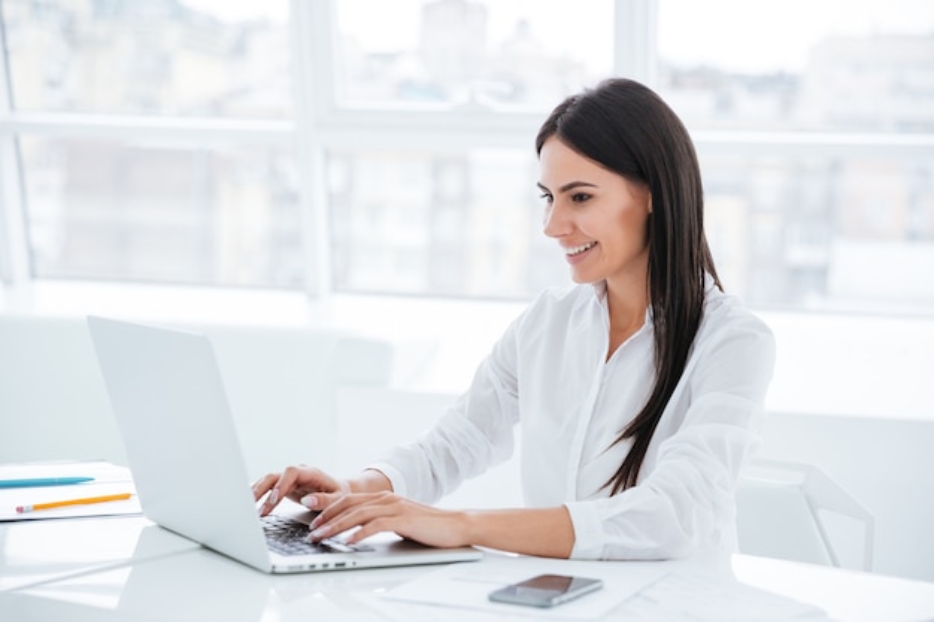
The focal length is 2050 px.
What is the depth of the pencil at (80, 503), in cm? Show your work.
Edges: (15, 510), (132, 495)
True span across the view ≈ 14.5 cm
Span in the image = √((132 - 15)² + (510 - 495)²) = 118 px
Distance from the camera = focal length × true span / span in the image = 2050 × 14.5 / 118 = 251.9 cm
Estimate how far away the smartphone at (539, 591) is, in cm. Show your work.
Edges: (494, 590), (596, 590)
True span across the view ≈ 10.5 cm
Span in the image = 596 - 494 = 102 px
Distance from the camera = focal length × true span / span in the image = 2050 × 10.5 / 102 = 211.0 cm
